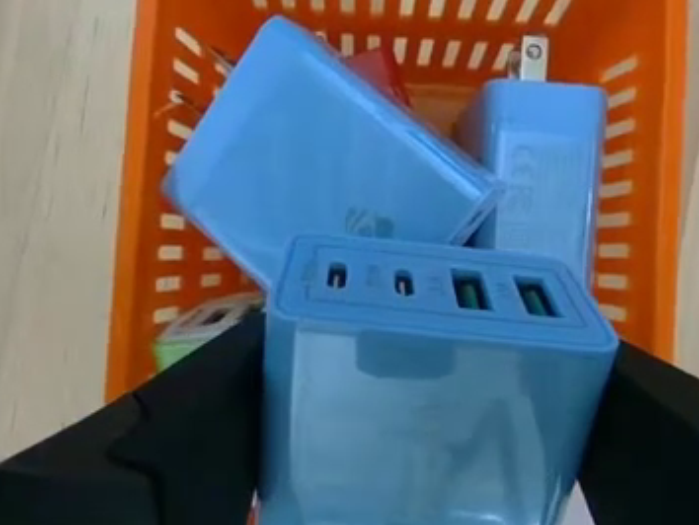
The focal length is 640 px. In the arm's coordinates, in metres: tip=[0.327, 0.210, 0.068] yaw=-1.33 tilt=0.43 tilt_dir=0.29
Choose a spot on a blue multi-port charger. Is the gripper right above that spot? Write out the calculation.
Blue multi-port charger: at (425, 383)
Going straight down, the gripper lands at: (410, 342)
Offset right in the image ~ 0.000 m
Offset up in the image ~ -0.002 m
Image right, in the arm's axes = (cos(yaw), sin(yaw)) = (cos(-1.33), sin(-1.33)) = (0.238, -0.971)
Image up, in the arm's axes = (-sin(yaw), cos(yaw)) = (0.971, 0.238)
Move = offset right * image right + offset up * image up = 0.000 * (0.238, -0.971) + (-0.002) * (0.971, 0.238) = (-0.002, 0.000) m
Target = tip + move = (0.327, 0.210) + (-0.002, 0.000) = (0.325, 0.210) m
Distance to move = sqrt((-0.002)**2 + 0.000**2) = 0.002 m
Lined up (within 0.02 m)? 0.002 < 0.02, so yes
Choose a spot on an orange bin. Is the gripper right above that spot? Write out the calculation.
Orange bin: at (642, 107)
Going straight down, the gripper lands at: (410, 342)
Offset right in the image ~ 0.053 m
Offset up in the image ~ 0.048 m
Image right, in the arm's axes = (cos(yaw), sin(yaw)) = (cos(-1.33), sin(-1.33)) = (0.238, -0.971)
Image up, in the arm's axes = (-sin(yaw), cos(yaw)) = (0.971, 0.238)
Move = offset right * image right + offset up * image up = 0.053 * (0.238, -0.971) + 0.048 * (0.971, 0.238) = (0.059, -0.040) m
Target = tip + move = (0.327, 0.210) + (0.059, -0.040) = (0.386, 0.170) m
Distance to move = sqrt(0.059**2 + (-0.040)**2) = 0.071 m
Lined up (within 0.02 m)? 0.071 >= 0.02, so no
